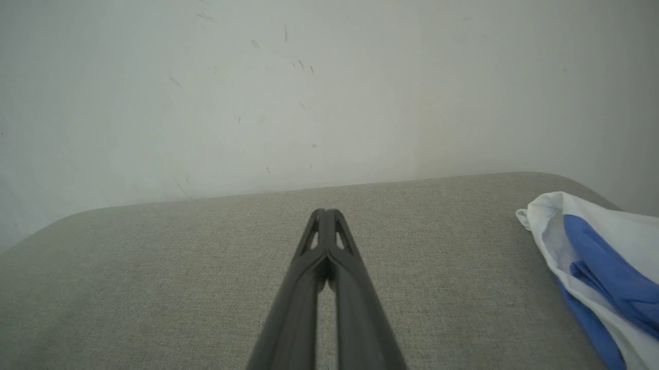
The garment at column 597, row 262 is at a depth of 0.170 metres.
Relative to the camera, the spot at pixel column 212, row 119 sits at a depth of 0.565 metres.
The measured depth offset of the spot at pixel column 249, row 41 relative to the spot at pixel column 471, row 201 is 0.140 metres.
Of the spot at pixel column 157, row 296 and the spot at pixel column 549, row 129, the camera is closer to the spot at pixel column 157, row 296.
